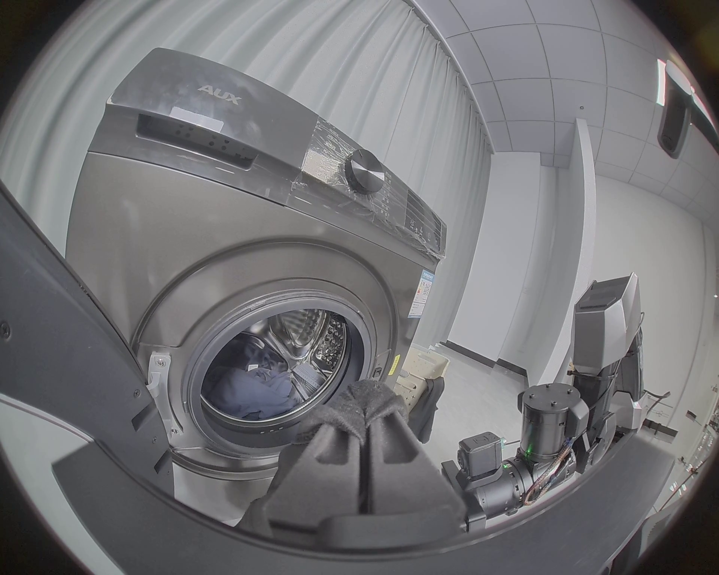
how far away is the spot at pixel [436, 344] from the camera in this shot
Give it in m. Leave out the unit. 2.26
how far away is the spot at pixel [430, 426] from the camera in this shot
Give it in m. Leave out the unit. 0.63
how far away is the spot at pixel [464, 383] from the camera in this shot
Give it in m. Leave out the unit. 1.45
how far away is the spot at pixel [451, 319] from the camera in this shot
Give it in m. Leave out the unit. 2.32
